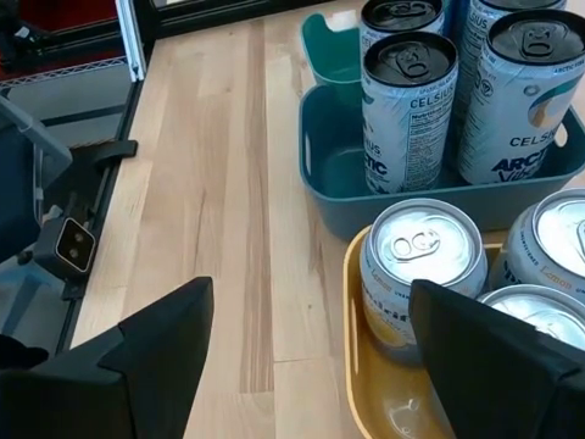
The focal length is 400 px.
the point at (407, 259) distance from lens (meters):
0.203
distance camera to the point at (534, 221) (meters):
0.203
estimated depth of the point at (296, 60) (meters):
0.540
